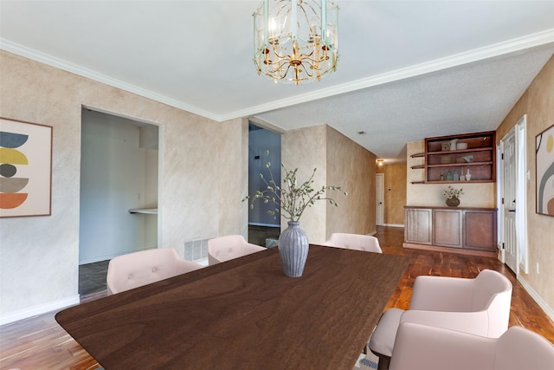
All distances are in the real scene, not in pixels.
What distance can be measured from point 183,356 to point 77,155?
2.89 metres

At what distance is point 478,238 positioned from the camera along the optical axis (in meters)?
4.89

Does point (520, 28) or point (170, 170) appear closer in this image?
point (520, 28)

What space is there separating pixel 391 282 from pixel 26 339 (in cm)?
274

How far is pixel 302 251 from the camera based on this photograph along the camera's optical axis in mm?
1362

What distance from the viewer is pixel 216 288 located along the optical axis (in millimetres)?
1194

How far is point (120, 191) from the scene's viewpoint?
4652mm

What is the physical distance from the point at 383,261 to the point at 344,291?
26.8 inches

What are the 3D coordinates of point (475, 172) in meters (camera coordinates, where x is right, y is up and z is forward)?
(4.13, 0.27, 5.42)

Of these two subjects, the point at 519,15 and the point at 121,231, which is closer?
the point at 519,15

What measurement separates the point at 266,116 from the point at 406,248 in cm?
404

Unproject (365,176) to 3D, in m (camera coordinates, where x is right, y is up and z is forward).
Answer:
(2.40, 0.23, 7.05)

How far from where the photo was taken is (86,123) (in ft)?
13.8

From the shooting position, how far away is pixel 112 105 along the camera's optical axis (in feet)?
9.93

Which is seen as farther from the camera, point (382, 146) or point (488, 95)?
point (382, 146)

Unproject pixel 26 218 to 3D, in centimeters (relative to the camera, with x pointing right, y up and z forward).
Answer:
(-232, -31, 241)

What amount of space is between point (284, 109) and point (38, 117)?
2.83 metres

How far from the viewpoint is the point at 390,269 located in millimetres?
1523

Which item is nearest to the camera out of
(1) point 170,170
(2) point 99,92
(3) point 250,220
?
(2) point 99,92

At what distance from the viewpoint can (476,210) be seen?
492 cm

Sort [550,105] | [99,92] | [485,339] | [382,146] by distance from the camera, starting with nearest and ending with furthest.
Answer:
[485,339] < [550,105] < [99,92] < [382,146]

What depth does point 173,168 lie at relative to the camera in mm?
3676

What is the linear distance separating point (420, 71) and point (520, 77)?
1.18 m
